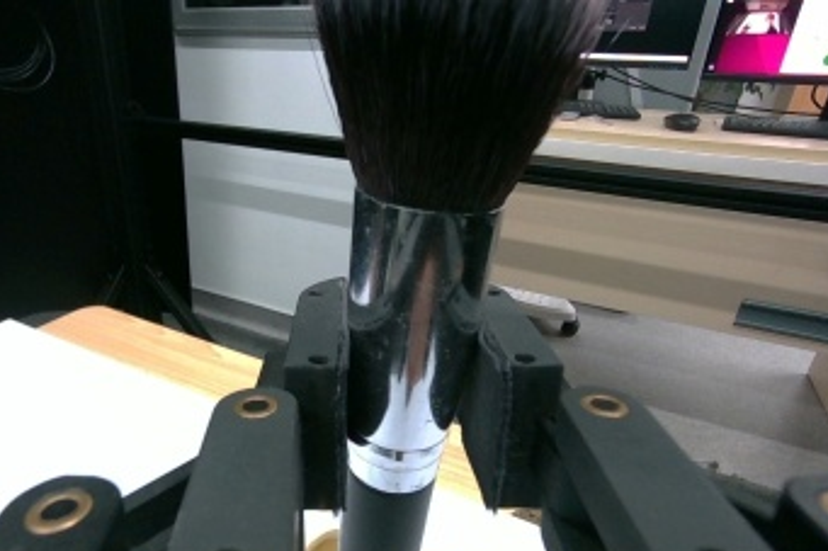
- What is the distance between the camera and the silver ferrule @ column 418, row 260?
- I'd estimate 0.075 meters.
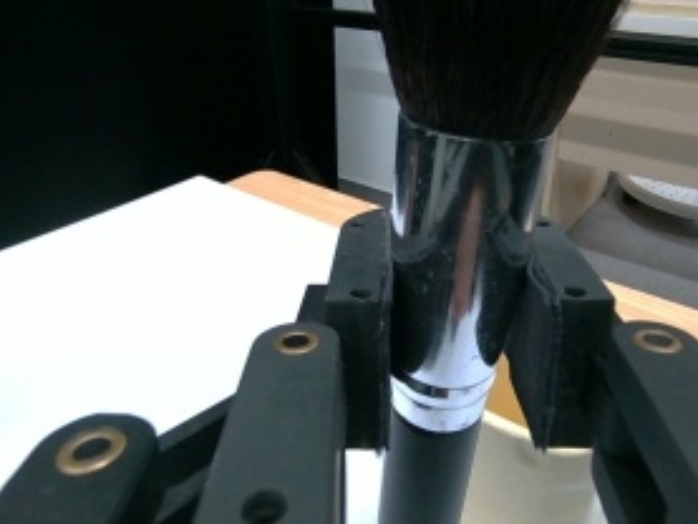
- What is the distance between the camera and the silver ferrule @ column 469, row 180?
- I'd estimate 0.074 meters.
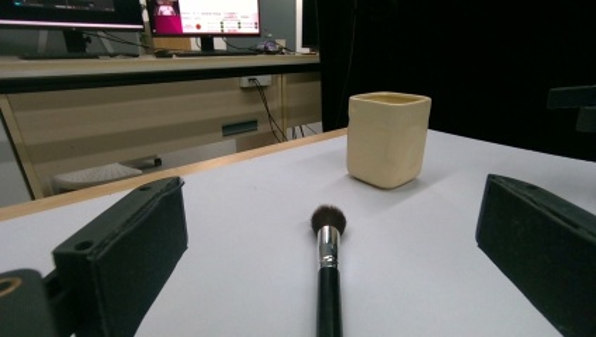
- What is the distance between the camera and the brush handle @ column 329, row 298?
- I'd estimate 0.202 meters.
